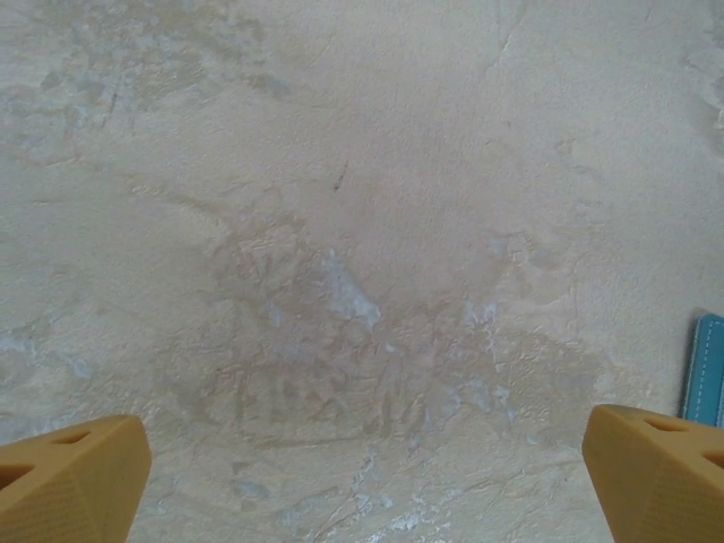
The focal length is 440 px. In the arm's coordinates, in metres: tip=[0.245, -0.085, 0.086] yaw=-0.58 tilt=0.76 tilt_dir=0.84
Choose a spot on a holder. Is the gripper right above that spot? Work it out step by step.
Holder: pixel (708, 369)
Spot straight below the gripper: (331, 416)
Offset right in the picture: about 0.154 m
Offset up in the picture: about 0.020 m
Picture right, in the arm's axes = (cos(yaw), sin(yaw)) = (cos(-0.58), sin(-0.58)) = (0.836, -0.548)
Picture up, in the arm's axes = (-sin(yaw), cos(yaw)) = (0.548, 0.836)
Move = offset right * picture right + offset up * picture up = 0.154 * (0.836, -0.548) + 0.020 * (0.548, 0.836) = (0.140, -0.068) m
Goal = tip + move = (0.245, -0.085) + (0.140, -0.068) = (0.385, -0.153) m
Length of the move = sqrt(0.140^2 + (-0.068)^2) = 0.156 m
Lined up (within 0.02 m)? 0.156 >= 0.02, so no
